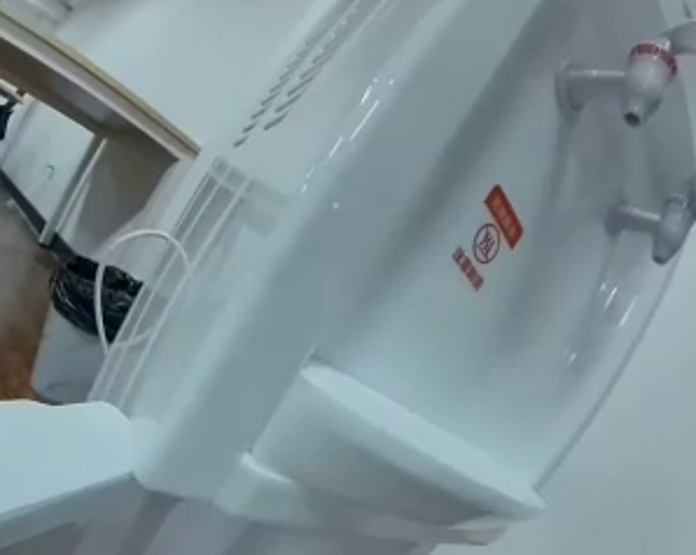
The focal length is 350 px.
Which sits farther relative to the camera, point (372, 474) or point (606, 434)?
point (606, 434)

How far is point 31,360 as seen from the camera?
0.703 metres

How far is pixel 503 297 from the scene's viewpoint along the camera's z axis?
0.595ft

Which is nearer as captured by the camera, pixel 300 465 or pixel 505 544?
pixel 300 465

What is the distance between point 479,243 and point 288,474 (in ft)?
0.431

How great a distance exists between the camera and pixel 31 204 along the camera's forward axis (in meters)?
1.586

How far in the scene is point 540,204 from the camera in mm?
184

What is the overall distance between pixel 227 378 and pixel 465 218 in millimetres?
122

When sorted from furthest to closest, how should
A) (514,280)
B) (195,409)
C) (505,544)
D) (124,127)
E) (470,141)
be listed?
(124,127) > (505,544) > (514,280) > (470,141) > (195,409)

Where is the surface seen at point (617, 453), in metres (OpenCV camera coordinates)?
(0.554, 0.309, 0.563)

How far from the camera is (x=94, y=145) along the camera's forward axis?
1356mm

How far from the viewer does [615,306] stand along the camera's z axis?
0.789 ft

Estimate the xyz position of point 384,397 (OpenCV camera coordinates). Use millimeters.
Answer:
(16, 51, 145)

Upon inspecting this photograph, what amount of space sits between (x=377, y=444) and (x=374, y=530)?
0.237 ft

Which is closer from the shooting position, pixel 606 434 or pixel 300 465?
pixel 300 465

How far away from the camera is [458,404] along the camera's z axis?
0.178 m

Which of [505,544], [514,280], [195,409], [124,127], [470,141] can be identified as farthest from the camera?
[124,127]

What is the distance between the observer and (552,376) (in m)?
0.221

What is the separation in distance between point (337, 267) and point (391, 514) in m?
0.113

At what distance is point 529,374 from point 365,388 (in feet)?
0.423

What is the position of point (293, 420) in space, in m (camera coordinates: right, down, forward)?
(-0.016, 0.043, 0.099)

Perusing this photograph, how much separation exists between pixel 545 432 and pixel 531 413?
0.089ft

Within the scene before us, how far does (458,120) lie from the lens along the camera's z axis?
0.359 feet
